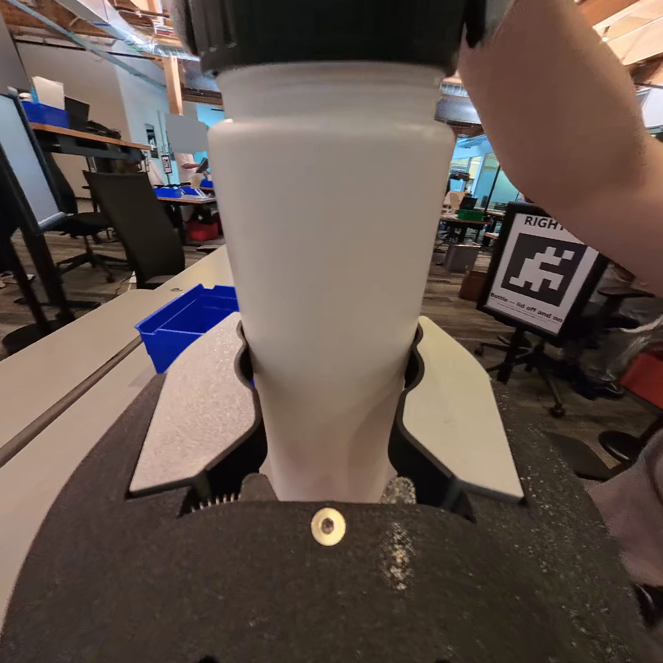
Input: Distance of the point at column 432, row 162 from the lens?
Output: 6.7 centimeters
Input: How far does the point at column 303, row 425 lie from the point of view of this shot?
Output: 10.6 centimeters
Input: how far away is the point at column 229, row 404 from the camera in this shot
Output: 7.8 centimeters
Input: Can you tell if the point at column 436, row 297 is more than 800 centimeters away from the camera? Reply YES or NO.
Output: NO
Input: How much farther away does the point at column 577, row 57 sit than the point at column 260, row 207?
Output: 11.2 centimeters
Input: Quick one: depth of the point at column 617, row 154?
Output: 22.0 centimeters
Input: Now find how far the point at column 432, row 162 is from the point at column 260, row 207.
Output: 4.3 centimeters
